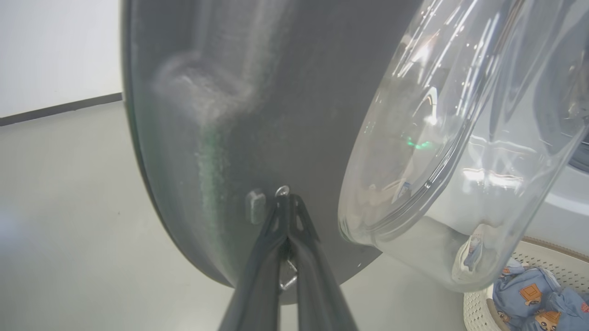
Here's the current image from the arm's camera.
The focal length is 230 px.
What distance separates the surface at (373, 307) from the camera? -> Looking through the camera, the surface at (373, 307) is about 49.3 cm away.
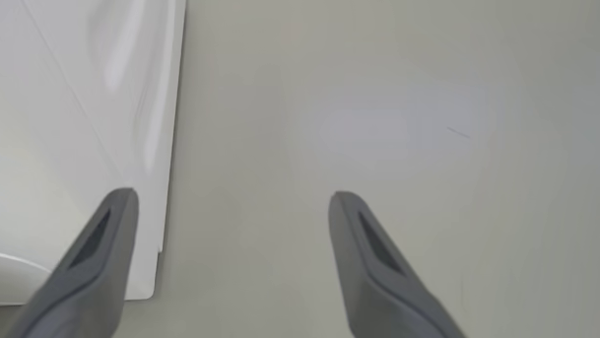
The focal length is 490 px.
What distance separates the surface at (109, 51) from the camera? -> Looking through the camera, the surface at (109, 51) is about 30.8 cm away.
